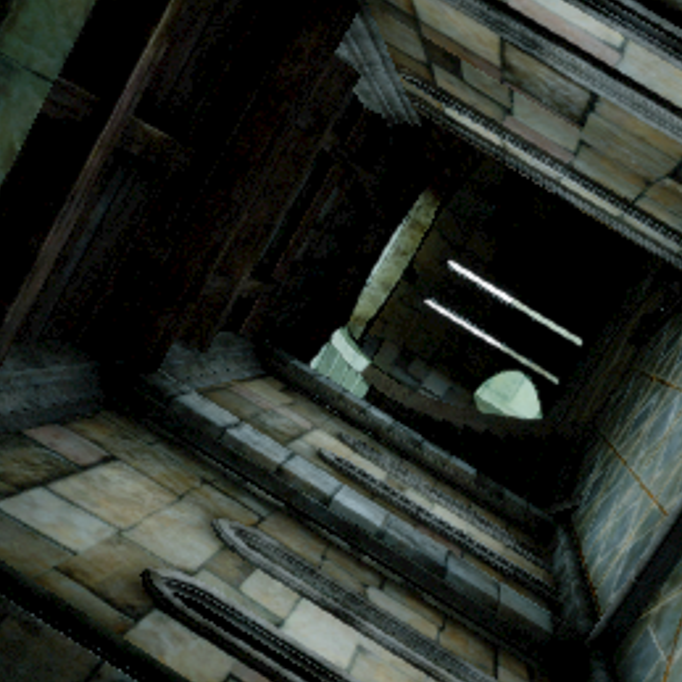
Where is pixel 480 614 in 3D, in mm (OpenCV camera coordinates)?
(980, 1906, 5639)

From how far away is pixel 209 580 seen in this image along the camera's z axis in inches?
168

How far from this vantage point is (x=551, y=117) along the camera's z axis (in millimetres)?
5843

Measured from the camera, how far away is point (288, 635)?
4027mm

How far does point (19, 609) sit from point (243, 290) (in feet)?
18.4

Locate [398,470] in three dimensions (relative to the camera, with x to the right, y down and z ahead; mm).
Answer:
(622, 1340, 8501)

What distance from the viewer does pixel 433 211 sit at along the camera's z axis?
14966mm

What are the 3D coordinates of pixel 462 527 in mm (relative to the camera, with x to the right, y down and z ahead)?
(1170, 1788, 7789)

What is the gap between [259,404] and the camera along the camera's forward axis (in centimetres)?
806

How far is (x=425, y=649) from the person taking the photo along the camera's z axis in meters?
4.80

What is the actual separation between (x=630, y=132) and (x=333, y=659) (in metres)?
3.49

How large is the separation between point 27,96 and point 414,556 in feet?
13.0

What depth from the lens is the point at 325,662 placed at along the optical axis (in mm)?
3966

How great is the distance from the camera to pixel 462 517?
809 centimetres

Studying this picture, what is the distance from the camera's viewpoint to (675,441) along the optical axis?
7223 mm
